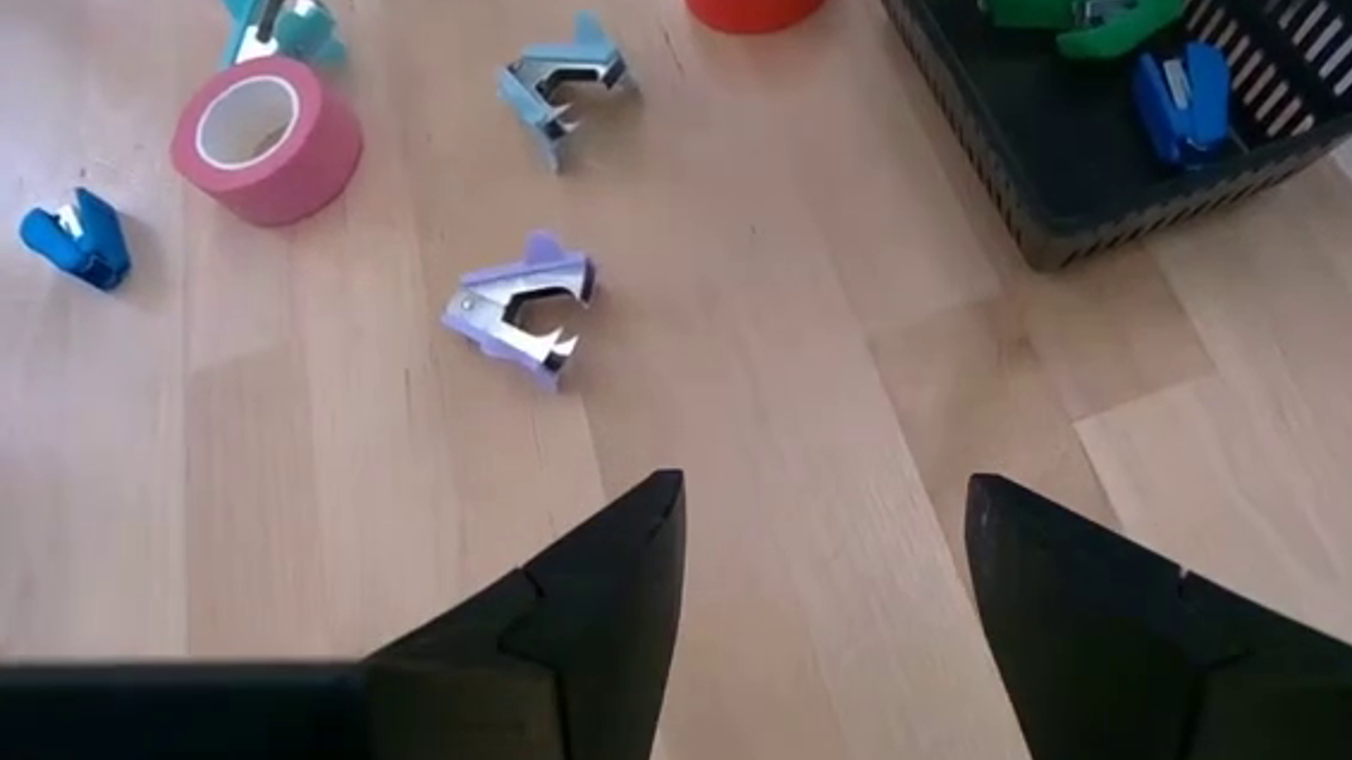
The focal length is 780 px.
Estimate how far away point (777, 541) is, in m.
0.230
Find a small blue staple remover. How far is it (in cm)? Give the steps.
Location: (77, 233)
Edges: (46, 209), (129, 269)
Size in the image = sqrt((129 - 46)^2 + (269 - 209)^2) = 102 px
Real size ≈ 3.9 cm
Distance = focal length * real size / size in the image = 780 * 3.9 / 102 = 29.8 cm
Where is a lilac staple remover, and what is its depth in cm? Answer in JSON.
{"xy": [512, 304], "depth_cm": 25.7}
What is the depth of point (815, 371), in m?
0.248
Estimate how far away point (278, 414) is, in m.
0.271
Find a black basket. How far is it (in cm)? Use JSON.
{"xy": [1338, 92], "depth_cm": 22.0}
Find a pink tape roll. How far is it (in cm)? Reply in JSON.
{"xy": [263, 142], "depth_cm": 30.2}
